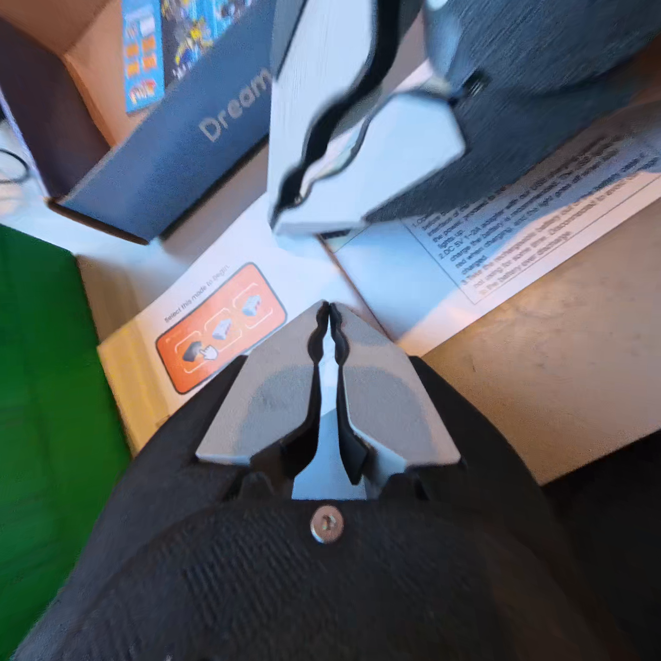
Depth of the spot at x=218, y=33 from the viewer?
20 cm
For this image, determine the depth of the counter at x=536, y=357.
13 cm
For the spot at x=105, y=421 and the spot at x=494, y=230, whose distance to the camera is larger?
the spot at x=105, y=421
